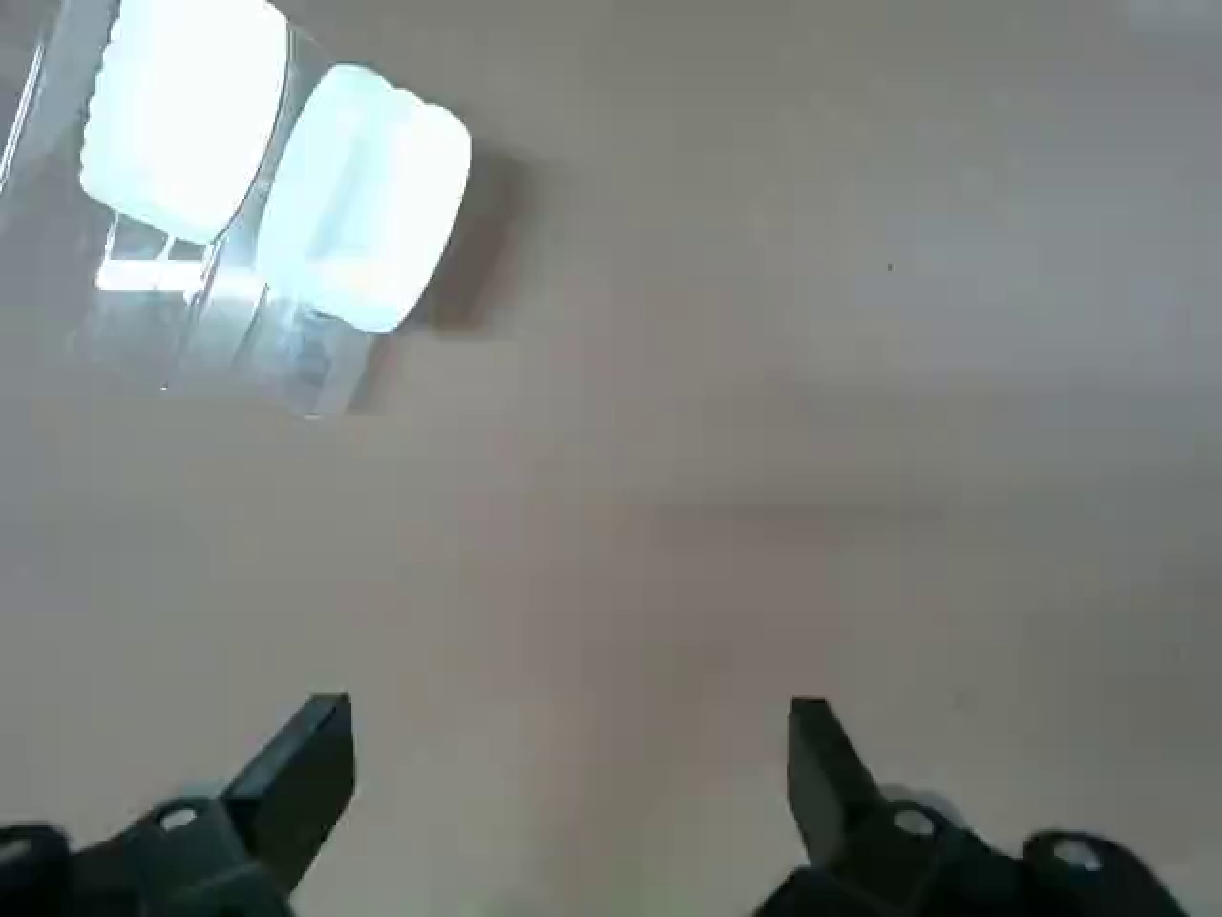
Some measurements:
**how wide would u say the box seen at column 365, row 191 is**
approx. 0.114 meters

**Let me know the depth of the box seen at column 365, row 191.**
approx. 0.479 meters

